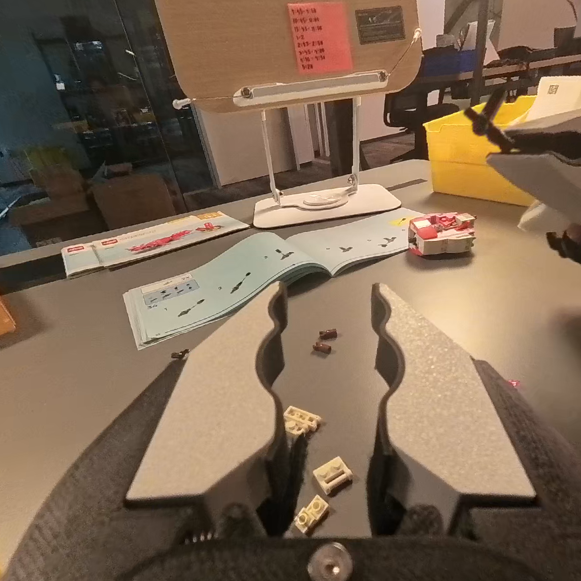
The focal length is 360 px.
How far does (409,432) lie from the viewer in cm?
6.9

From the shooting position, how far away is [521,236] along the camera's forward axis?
383 mm

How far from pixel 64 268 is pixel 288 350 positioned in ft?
1.27

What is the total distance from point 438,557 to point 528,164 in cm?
19.1

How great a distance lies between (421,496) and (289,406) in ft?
0.55

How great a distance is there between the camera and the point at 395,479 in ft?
0.22

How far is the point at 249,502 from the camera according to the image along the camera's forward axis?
2.62 inches

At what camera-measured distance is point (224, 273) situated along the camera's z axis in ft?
1.33

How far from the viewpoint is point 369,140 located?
5.09 metres

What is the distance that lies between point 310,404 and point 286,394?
1.9 centimetres

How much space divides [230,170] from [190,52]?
12.615 ft

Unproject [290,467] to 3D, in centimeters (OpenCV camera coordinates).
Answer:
(0.1, 9.2, 17.8)

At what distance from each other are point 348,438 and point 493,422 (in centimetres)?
13.7

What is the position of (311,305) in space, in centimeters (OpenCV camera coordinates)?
(2.3, 1.6, 32.9)

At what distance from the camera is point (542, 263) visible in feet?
1.06

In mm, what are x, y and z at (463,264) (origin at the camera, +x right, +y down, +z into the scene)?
(180, -24, 350)

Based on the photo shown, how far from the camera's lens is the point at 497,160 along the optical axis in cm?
18.0

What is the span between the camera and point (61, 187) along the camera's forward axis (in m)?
2.90
